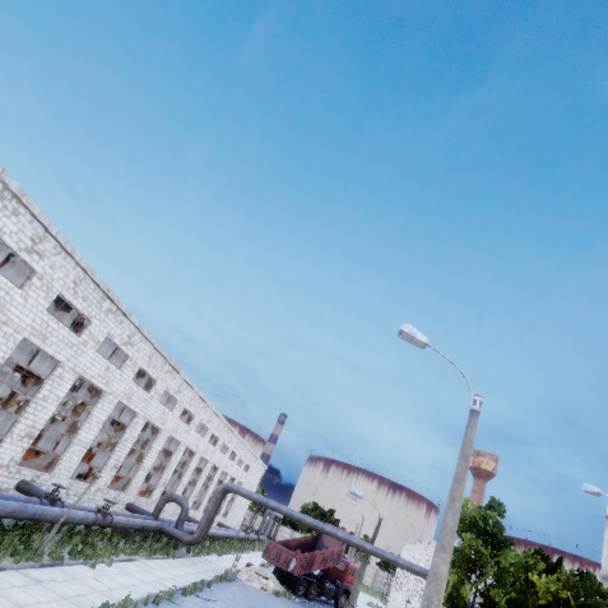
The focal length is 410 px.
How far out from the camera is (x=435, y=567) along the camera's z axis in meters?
8.28

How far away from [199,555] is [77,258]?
22854 mm

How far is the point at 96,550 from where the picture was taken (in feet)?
56.0

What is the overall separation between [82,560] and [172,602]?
13.8 ft

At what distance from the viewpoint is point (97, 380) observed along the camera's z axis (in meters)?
23.6

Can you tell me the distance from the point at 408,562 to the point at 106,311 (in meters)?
23.8

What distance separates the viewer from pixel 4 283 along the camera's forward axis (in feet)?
55.4

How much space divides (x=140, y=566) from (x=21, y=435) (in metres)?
8.67

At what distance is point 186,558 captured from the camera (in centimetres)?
2623

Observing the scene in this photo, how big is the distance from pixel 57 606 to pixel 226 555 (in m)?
28.3

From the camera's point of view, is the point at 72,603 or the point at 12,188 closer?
the point at 72,603

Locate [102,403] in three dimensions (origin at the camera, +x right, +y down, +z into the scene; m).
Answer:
(-12.22, 6.16, 24.61)

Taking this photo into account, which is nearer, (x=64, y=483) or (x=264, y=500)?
(x=64, y=483)

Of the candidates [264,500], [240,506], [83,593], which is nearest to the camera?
[83,593]

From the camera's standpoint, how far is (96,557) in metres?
16.8

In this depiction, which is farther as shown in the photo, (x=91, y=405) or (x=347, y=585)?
(x=347, y=585)

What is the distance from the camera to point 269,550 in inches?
1236

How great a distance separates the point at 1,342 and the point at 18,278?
29.9ft

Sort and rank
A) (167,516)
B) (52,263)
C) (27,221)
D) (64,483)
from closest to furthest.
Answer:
(27,221)
(52,263)
(64,483)
(167,516)

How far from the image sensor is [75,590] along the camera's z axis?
13004mm

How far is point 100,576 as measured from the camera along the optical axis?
1527 cm

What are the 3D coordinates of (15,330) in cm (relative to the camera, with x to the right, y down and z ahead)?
(-1255, 127, 1792)

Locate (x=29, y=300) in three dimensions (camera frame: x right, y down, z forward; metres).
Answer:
(-12.06, -0.07, 18.19)
